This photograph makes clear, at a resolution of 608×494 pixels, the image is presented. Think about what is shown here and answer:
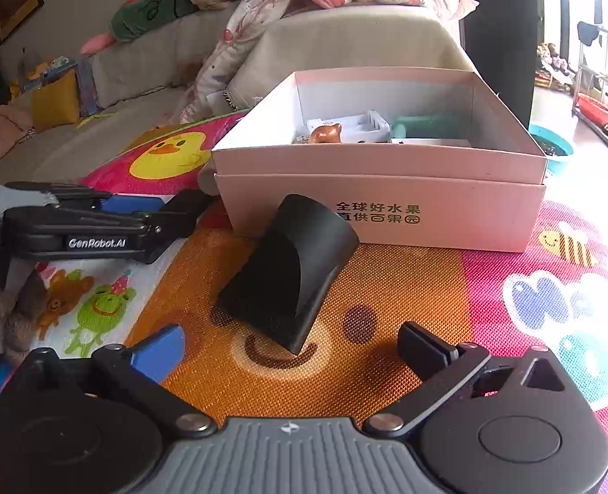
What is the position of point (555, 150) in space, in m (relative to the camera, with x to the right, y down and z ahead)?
(1.116, -0.423, 1.087)

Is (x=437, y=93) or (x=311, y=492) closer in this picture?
(x=311, y=492)

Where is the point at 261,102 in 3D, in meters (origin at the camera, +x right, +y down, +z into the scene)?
(-0.034, -0.117, 0.246)

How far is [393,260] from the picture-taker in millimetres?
194

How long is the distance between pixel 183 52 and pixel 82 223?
114.4cm

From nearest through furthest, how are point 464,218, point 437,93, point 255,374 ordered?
point 255,374 < point 464,218 < point 437,93

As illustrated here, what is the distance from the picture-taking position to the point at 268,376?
14.8cm

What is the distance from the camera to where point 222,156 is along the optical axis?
7.41 inches

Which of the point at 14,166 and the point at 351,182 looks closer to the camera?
the point at 351,182

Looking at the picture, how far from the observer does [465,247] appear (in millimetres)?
186

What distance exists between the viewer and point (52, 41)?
1208 millimetres

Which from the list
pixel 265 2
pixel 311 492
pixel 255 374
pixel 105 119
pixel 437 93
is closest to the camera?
pixel 311 492

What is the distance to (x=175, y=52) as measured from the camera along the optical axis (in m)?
0.999

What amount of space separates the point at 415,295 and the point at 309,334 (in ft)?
0.201

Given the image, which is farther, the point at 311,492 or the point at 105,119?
the point at 105,119

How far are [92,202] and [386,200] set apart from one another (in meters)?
0.214

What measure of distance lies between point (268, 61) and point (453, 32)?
19.08 inches

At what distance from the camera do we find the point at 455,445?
0.047 m

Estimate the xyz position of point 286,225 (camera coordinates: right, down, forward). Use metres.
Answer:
(-0.009, -0.011, 0.161)

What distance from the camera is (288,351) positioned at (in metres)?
0.151

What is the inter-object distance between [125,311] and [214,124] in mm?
312

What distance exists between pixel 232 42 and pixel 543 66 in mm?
3104

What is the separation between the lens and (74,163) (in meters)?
0.719
